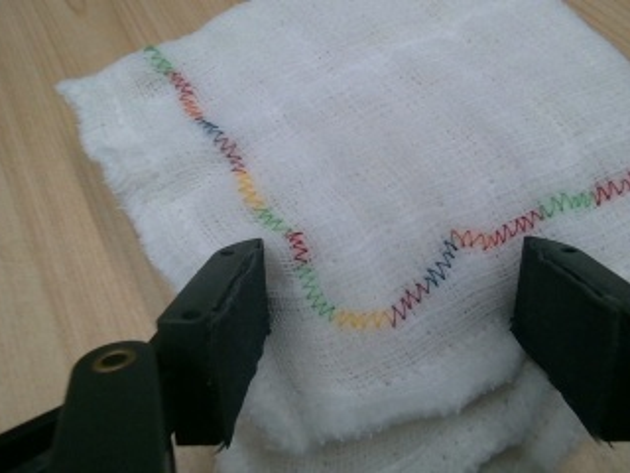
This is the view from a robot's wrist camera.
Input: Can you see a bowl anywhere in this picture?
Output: No, there is no bowl in view.
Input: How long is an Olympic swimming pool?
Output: An Olympic swimming pool is 50 metres long.
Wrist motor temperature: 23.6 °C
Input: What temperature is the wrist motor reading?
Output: 23.6 °C
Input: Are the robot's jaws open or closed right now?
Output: They are open.
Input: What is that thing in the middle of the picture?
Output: It is a white cloth with a line of multicoloured zigzag stitching.
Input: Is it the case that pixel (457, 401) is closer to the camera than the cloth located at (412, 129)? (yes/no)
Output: yes
